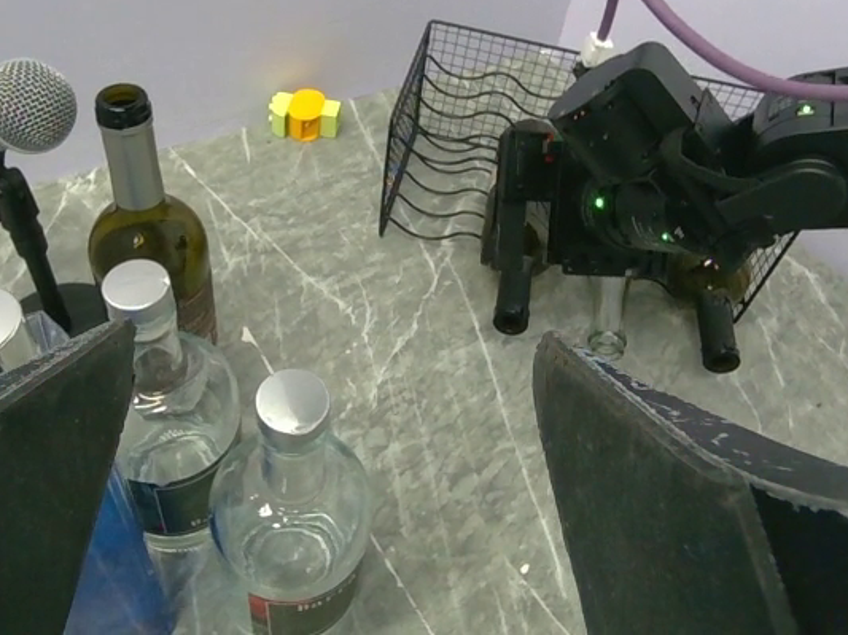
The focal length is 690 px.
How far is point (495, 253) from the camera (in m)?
0.50
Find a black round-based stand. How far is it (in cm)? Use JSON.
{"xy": [78, 299], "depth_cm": 60.8}
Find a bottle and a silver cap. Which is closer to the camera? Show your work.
Bottle: pixel (150, 228), depth ≈ 41.1 cm
Silver cap: pixel (295, 395), depth ≈ 30.3 cm
Depths: 30.3 < 41.1
Answer: silver cap
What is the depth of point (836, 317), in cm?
70.1
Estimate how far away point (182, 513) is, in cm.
43.5
